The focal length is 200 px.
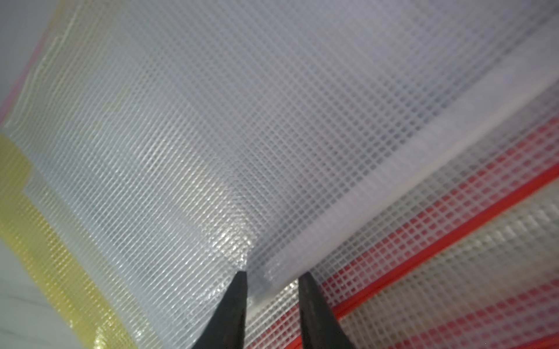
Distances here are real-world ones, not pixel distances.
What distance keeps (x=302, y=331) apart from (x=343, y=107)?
0.090 m

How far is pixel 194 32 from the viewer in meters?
0.092

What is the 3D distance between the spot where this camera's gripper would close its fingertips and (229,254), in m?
0.028

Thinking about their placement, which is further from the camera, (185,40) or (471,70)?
(185,40)

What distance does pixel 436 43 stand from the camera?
0.069 meters

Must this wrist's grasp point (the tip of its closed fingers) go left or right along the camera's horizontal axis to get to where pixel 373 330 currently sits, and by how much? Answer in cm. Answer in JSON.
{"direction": "right", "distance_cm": 4.4}

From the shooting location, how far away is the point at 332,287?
9.3 cm

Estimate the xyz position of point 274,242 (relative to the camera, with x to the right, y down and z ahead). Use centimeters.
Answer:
(-0.1, 3.3, 9.8)

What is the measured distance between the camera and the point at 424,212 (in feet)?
0.263

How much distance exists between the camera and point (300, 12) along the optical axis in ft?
0.262

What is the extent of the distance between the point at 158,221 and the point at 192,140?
4.9 centimetres

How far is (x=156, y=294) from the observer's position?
117 mm

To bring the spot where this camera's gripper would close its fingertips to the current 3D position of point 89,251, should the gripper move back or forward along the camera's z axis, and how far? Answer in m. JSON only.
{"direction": "forward", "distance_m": 0.028}

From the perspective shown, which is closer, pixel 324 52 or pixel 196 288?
pixel 324 52

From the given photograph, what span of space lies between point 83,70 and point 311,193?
140mm

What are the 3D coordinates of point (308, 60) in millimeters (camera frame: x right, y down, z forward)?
(13, -43, 81)

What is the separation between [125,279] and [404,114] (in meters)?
0.171

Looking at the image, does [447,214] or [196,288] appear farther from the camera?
[196,288]

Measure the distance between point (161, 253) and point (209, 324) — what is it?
66 mm

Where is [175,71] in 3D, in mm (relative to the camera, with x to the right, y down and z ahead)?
(-50, -46, 96)

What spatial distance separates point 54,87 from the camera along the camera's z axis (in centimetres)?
11.5

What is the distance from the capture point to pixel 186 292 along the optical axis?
0.368 ft

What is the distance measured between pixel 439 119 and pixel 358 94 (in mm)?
29

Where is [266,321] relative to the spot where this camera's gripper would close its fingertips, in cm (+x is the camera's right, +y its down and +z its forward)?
(-0.6, 2.4, 0.8)

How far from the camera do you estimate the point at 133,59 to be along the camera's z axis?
0.329 ft
